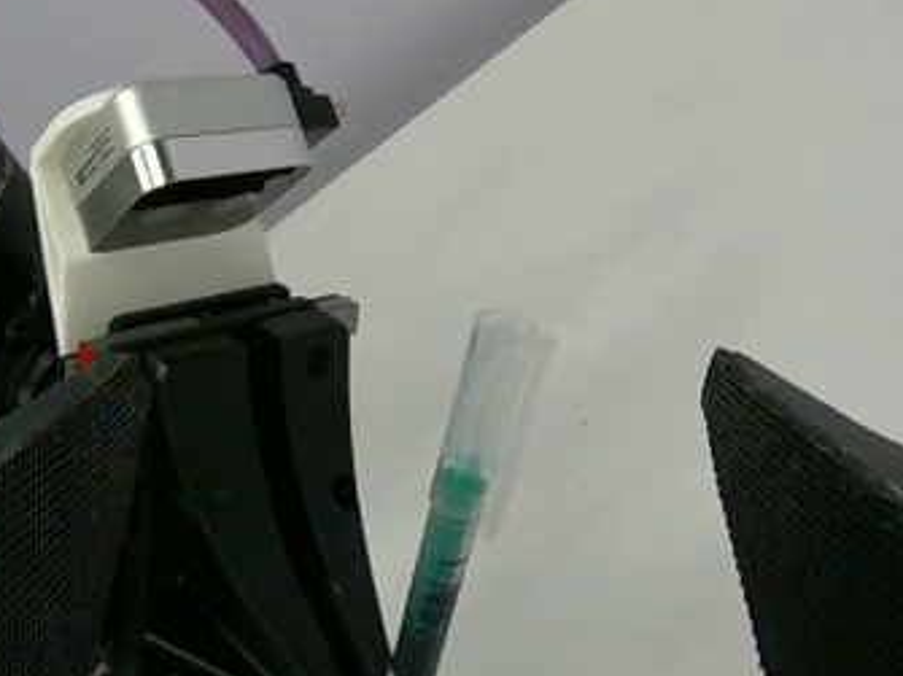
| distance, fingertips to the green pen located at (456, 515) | 5.7 cm |
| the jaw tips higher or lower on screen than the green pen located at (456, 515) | higher |
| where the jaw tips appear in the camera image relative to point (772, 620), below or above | above |
